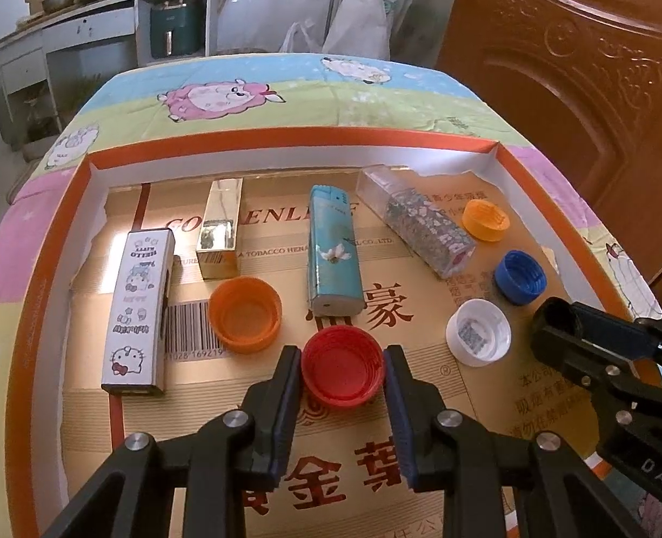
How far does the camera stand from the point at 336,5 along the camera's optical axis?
4.567 feet

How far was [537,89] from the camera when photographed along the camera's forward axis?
0.527 meters

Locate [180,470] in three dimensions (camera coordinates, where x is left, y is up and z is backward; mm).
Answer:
(38, -49, -65)

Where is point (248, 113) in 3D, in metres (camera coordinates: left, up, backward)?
(0.075, 0.139, -0.269)

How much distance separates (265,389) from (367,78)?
0.399 metres

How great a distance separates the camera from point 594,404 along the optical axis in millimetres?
97

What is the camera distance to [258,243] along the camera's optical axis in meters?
0.168

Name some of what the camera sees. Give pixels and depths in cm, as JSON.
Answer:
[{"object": "tray", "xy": [288, 138], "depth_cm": 19.5}, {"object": "table", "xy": [294, 92], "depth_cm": 30.8}]

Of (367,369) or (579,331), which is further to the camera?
(579,331)

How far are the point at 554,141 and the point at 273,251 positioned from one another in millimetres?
650

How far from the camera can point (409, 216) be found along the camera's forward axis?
0.169 meters

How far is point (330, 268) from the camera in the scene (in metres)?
0.144

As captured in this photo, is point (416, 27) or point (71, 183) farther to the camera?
point (416, 27)

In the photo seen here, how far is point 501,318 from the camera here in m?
0.139

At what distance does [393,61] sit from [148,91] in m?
1.387

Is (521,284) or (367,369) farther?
(521,284)

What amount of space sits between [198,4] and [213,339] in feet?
5.234

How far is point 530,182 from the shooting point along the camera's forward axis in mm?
204
